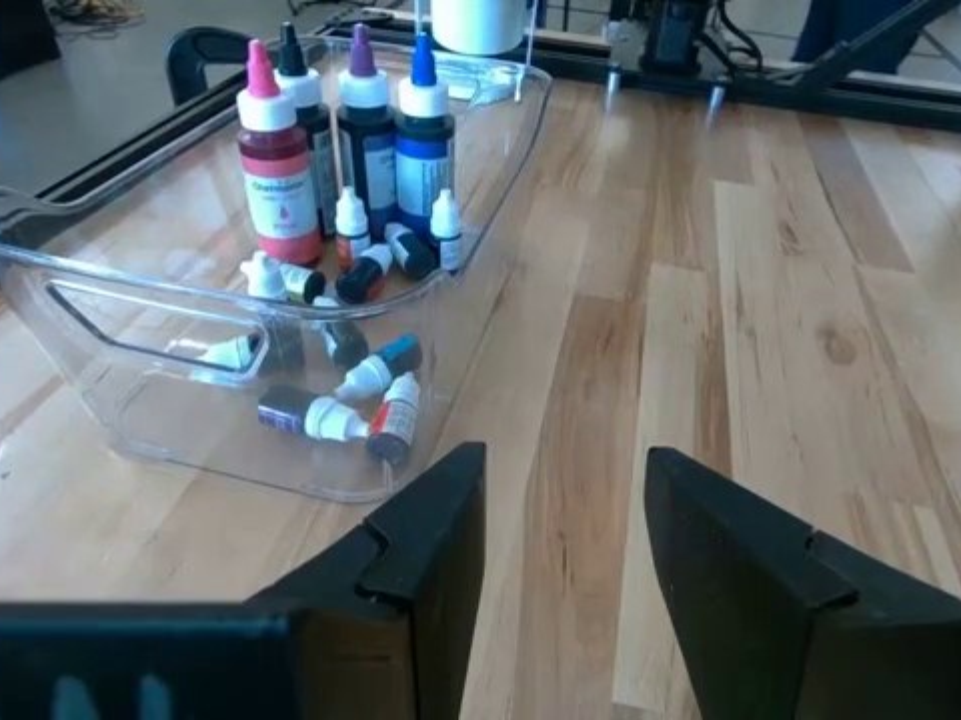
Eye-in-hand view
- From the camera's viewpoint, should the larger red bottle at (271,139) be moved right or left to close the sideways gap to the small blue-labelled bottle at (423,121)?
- Right
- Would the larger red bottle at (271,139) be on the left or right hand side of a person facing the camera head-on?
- Right
